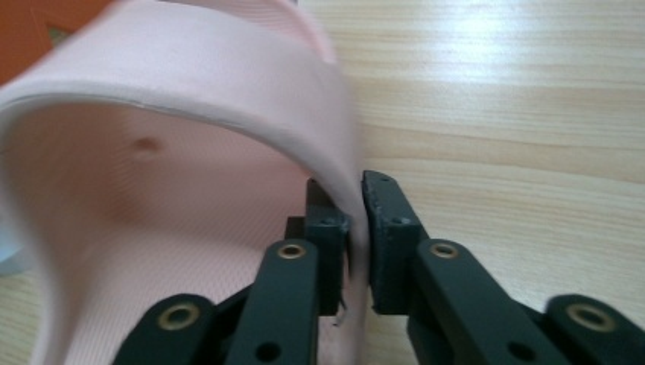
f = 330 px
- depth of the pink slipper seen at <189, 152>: 16.8 cm.
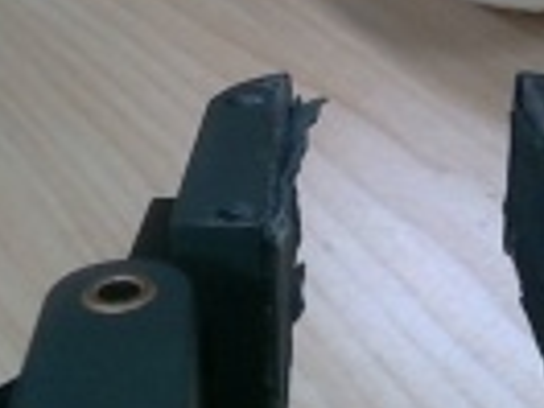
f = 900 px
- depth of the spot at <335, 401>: 19.9 cm.
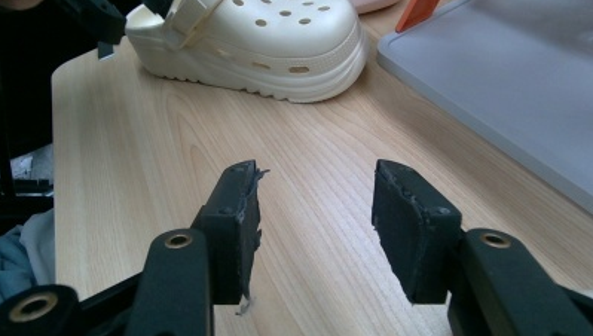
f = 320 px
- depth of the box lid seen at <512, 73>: 25.2 cm.
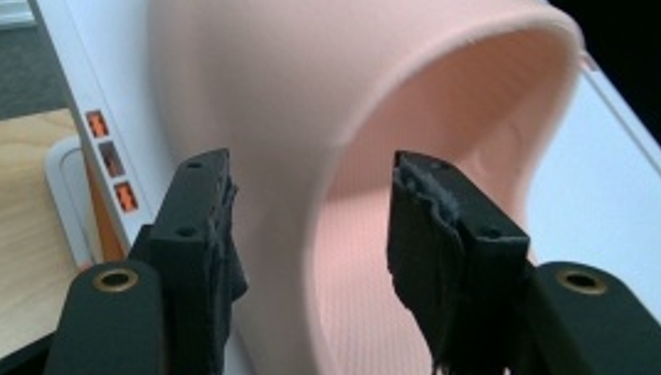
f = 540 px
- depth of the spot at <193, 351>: 7.9 cm.
